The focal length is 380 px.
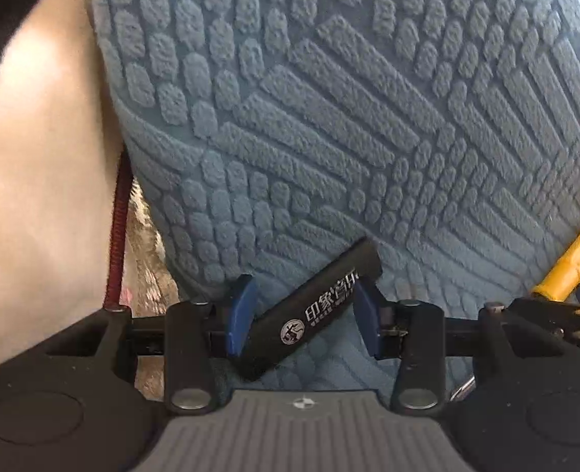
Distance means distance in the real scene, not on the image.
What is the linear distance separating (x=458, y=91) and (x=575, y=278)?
132 millimetres

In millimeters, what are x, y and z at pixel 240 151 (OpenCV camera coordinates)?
(-16, -26, 117)

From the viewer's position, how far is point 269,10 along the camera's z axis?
8.6 cm

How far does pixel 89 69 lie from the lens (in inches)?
3.44

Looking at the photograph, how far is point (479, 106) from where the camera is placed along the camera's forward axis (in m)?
0.122

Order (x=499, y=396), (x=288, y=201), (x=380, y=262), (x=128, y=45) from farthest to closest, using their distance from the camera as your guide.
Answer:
(x=380, y=262) > (x=288, y=201) > (x=128, y=45) > (x=499, y=396)

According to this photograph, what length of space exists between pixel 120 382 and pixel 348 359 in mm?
113

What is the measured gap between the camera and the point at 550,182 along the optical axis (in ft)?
0.524

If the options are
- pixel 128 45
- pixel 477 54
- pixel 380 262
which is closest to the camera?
pixel 128 45

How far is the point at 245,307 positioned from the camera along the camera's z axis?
0.119 m

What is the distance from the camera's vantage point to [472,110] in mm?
122

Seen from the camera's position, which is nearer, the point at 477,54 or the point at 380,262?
the point at 477,54

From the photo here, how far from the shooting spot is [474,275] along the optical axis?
0.179m

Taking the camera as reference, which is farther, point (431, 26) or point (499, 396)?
point (431, 26)

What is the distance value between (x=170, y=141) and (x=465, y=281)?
15.1 cm

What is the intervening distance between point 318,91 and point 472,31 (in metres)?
0.053

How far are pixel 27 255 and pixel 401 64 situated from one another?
11.1cm

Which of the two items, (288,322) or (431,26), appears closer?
(431,26)

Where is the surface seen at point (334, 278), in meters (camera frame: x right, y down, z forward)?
(0.019, 0.018, 0.162)

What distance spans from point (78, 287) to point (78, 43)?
0.063m

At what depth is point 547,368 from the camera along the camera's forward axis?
0.062 meters

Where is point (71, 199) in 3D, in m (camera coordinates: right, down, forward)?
(-0.052, -0.007, 0.081)

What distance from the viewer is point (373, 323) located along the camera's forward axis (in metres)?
0.108
